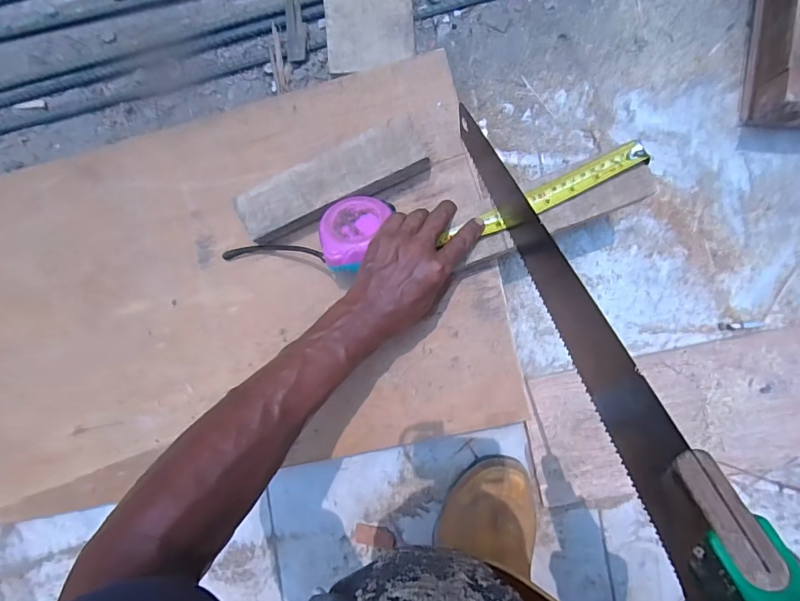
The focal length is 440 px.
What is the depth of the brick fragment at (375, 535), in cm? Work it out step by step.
Edges: (353, 533), (396, 541)
True span ≈ 5.4 cm
Apparent span = √((396 − 353)² + (541 − 533)²) = 44 px
Distance = focal length × true span ÷ apparent span = 440 × 5.4 ÷ 44 = 54.0 cm
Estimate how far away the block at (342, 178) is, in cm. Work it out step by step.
Edges: (243, 223), (423, 138)
True span ≈ 21.0 cm
Apparent span = √((423 − 243)² + (223 − 138)²) = 199 px
Distance = focal length × true span ÷ apparent span = 440 × 21.0 ÷ 199 = 46.4 cm
